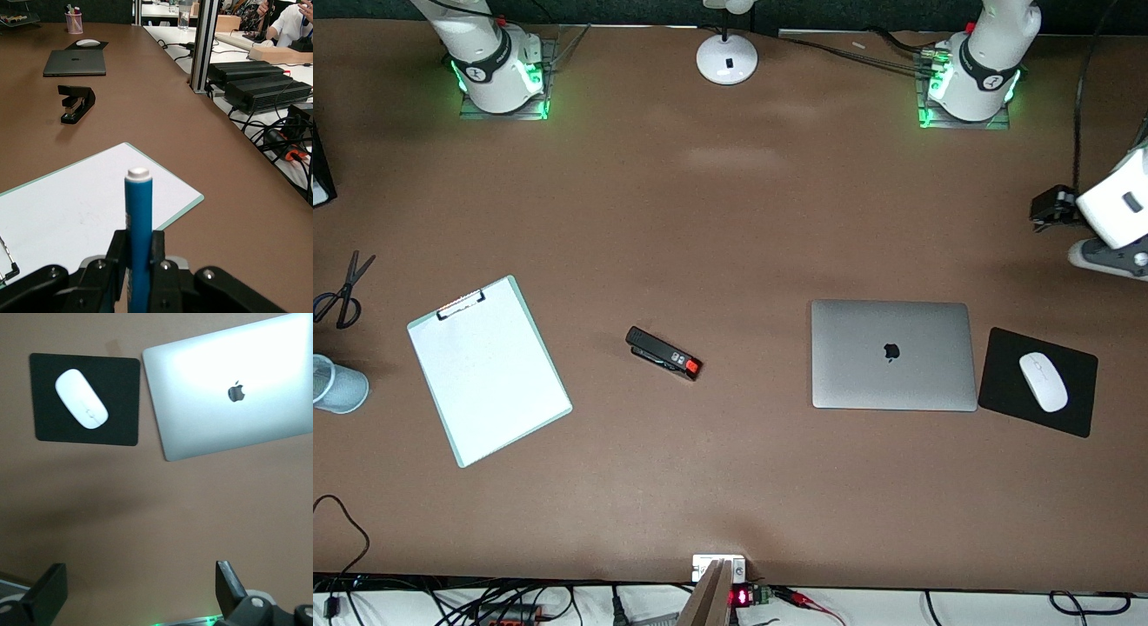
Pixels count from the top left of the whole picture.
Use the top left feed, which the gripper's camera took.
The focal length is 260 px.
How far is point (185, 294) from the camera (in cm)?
10.6
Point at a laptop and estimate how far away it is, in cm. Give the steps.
Location: (74, 62)
Edge pixels: (46, 63), (104, 61)
Apparent size = √((104 - 46)² + (63 - 61)²) = 58 px
Physical size ≈ 21.3 cm
Depth = focal length × physical size / apparent size = 260 × 21.3 / 58 = 95.5 cm
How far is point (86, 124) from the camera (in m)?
0.621
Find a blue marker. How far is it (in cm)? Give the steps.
Location: (139, 220)
Edge pixels: (128, 240), (151, 240)
Apparent size = 151 - 128 = 23 px
Physical size ≈ 1.4 cm
Depth = focal length × physical size / apparent size = 260 × 1.4 / 23 = 15.8 cm
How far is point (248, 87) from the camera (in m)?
0.748
